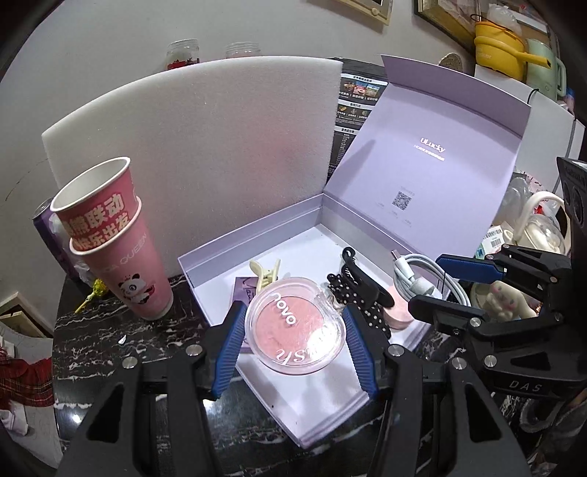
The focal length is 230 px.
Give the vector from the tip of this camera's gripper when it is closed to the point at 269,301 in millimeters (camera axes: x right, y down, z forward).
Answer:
(-13, -6, -9)

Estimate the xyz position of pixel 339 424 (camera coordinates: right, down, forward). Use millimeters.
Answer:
(44, 164, 159)

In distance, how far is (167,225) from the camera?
231 millimetres

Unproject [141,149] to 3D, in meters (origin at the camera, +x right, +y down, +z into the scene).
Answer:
(-0.147, -0.096, 0.168)

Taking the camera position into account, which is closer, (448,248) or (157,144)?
(157,144)

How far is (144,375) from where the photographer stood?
62 mm

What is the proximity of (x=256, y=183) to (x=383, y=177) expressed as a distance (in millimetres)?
162

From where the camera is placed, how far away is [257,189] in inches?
10.40

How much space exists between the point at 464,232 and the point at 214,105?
0.296 metres

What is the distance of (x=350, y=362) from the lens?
0.670ft

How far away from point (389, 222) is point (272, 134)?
0.571ft

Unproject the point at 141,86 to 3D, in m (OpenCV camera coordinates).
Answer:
(-0.137, -0.147, 0.128)

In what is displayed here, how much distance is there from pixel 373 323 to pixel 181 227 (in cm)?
23.9

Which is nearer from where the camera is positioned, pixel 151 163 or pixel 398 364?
pixel 398 364

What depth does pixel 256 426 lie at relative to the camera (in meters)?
0.158

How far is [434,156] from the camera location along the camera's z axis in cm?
22.8

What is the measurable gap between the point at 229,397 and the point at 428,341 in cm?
22.8

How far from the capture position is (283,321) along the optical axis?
0.116 meters

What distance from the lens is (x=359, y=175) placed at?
288 mm

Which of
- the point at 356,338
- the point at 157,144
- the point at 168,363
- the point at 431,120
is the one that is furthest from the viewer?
the point at 431,120

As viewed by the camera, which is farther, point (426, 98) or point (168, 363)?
point (426, 98)

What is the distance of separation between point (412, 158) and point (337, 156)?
12.9 centimetres

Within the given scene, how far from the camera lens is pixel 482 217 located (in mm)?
185

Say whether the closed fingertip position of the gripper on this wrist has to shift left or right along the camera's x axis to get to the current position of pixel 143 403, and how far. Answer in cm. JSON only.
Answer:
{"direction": "left", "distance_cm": 5.2}

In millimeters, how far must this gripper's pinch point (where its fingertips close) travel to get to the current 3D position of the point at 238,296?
125

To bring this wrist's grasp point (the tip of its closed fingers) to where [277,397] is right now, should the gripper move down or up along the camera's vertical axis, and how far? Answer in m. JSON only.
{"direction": "down", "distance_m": 0.105}

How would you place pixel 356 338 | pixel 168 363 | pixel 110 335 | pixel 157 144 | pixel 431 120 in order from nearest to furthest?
pixel 168 363
pixel 356 338
pixel 157 144
pixel 110 335
pixel 431 120
